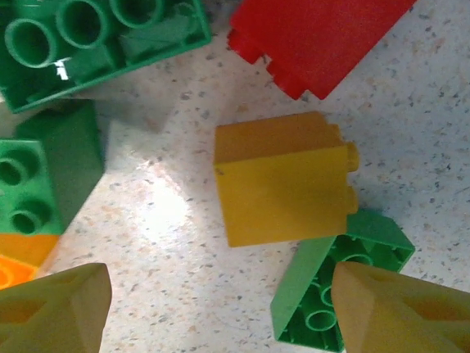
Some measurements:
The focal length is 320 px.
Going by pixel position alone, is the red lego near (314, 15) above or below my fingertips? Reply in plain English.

In the photo, the red lego near (314, 15) is above the fingertips.

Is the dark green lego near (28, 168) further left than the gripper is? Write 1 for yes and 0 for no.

1

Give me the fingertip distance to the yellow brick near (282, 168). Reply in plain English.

The fingertips are 1.4 inches from the yellow brick near (282, 168).

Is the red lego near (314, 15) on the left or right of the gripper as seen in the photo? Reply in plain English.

Hmm, right.

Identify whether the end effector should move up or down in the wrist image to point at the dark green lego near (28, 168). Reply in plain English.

Needs to go up.

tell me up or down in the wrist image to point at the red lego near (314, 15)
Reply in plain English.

Head up to aim at the red lego near (314, 15).

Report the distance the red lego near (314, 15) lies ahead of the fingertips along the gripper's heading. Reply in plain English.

Close to 0.5 inches.

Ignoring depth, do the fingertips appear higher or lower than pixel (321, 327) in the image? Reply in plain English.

The fingertips are higher in the image.

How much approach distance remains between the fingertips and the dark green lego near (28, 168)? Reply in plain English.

Looks like 0.2 inches.

